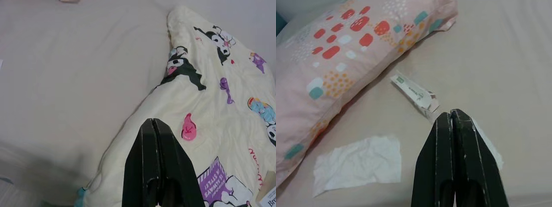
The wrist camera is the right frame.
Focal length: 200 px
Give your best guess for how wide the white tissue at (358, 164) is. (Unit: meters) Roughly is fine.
~0.09 meters
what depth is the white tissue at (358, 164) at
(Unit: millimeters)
~402 millimeters
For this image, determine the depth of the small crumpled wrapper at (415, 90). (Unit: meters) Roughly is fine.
~0.43 meters
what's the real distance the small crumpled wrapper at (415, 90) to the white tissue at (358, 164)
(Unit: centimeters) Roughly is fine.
~19 centimeters
